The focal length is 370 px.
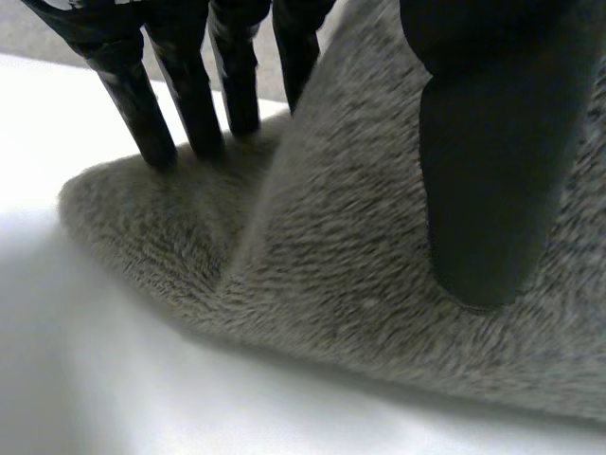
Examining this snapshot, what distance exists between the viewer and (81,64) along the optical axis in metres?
0.54

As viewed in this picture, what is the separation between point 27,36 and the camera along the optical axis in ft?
1.63

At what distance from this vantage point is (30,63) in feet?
1.56
